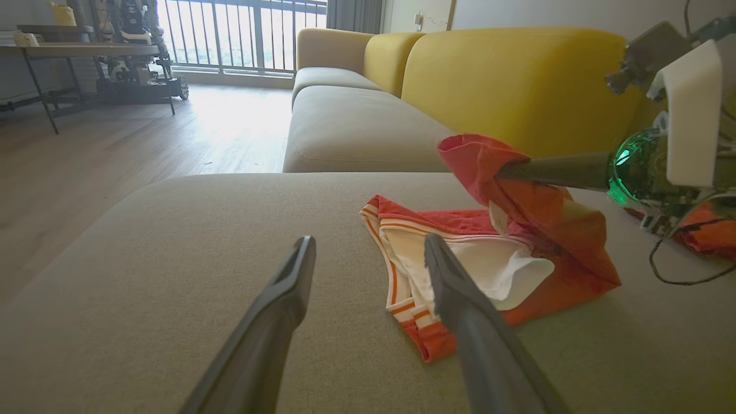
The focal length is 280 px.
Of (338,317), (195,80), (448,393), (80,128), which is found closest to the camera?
(448,393)

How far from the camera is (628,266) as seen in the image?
322 millimetres

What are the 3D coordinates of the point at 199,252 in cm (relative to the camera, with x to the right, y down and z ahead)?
(-17.2, 3.4, 28.2)

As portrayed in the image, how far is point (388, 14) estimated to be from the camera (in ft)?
9.19

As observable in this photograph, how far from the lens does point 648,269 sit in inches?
12.69

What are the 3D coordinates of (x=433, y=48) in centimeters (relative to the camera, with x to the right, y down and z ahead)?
(29.5, -77.2, 124.9)

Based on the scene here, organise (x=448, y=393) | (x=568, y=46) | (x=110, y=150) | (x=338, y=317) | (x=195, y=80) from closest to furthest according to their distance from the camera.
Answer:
1. (x=448, y=393)
2. (x=338, y=317)
3. (x=568, y=46)
4. (x=110, y=150)
5. (x=195, y=80)

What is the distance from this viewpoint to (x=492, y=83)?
32.78 inches

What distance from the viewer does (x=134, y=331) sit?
206 mm

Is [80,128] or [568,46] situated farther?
[80,128]

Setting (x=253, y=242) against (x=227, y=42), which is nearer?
(x=253, y=242)

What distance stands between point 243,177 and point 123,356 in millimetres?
310

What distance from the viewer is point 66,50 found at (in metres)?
1.47

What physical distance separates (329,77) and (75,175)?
145.3 cm

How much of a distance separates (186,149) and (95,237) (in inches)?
55.96

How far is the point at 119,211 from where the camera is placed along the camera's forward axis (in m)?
0.36

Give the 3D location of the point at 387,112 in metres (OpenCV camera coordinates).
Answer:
(0.071, -0.398, 1.043)

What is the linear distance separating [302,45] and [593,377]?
9.652 ft

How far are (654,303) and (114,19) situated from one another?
125.61 inches

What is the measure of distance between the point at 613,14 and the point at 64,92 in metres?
3.23

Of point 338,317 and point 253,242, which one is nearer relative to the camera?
point 338,317

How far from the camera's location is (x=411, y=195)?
1.396ft

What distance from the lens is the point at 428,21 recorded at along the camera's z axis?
76.16 inches
